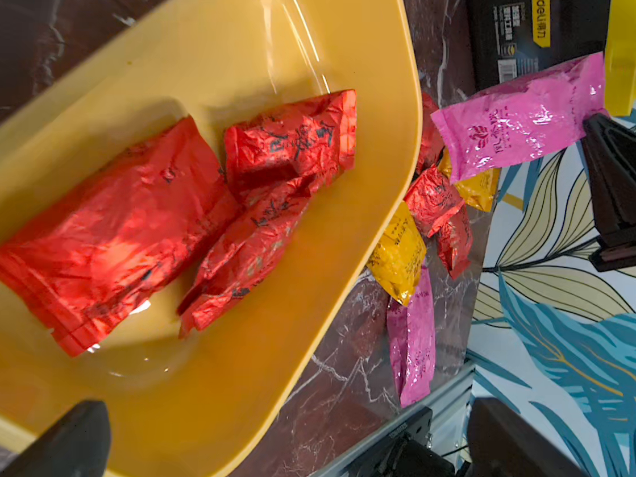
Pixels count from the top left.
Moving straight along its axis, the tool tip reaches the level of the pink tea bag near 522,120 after 0.206 meters.
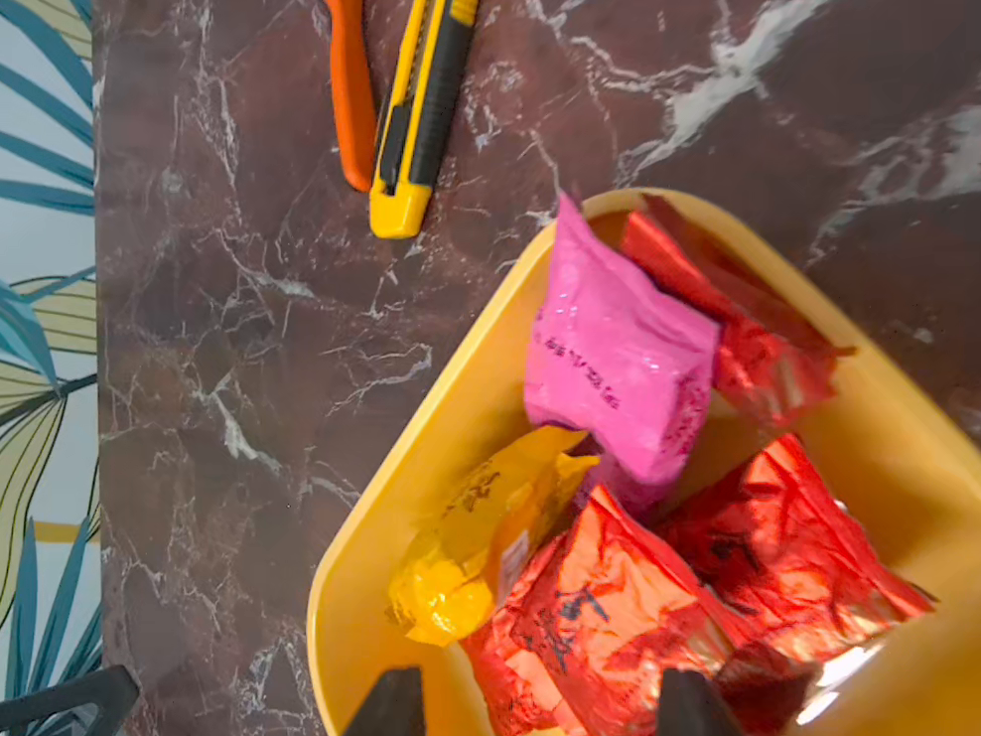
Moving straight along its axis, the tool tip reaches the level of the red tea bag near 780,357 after 0.062 meters.
